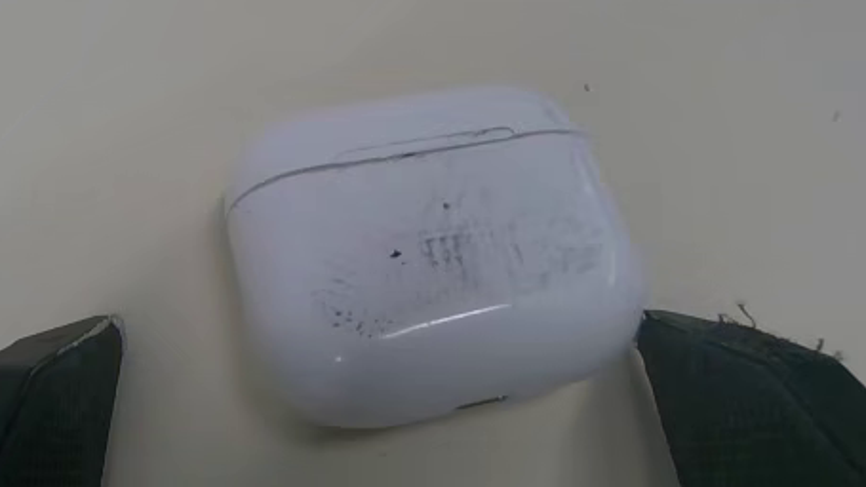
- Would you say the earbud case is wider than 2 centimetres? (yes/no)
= Yes
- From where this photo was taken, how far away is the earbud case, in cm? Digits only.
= 8.5
